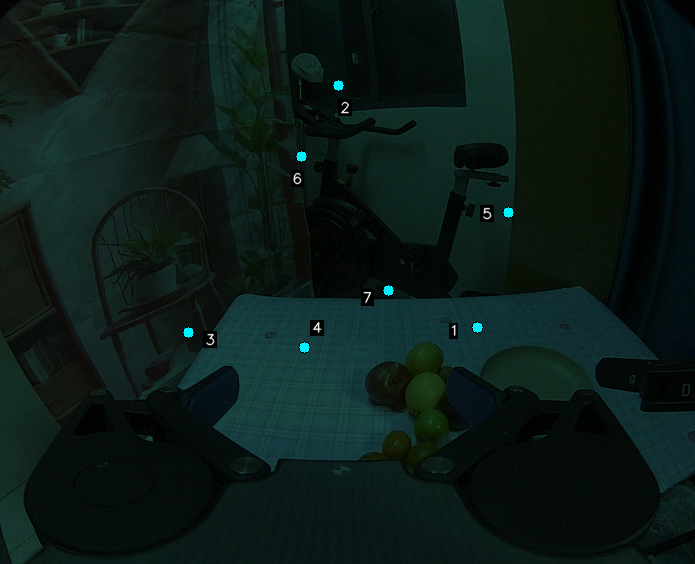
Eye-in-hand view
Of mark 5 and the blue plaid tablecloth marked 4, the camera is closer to the blue plaid tablecloth marked 4.
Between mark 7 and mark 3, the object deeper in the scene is mark 7.
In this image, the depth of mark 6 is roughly 162.3 cm.
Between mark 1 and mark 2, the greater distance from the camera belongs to mark 2.
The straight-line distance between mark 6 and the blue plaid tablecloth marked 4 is 132.6 cm.
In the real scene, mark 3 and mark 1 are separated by 88.5 cm, point to point.
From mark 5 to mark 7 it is 67.5 cm.
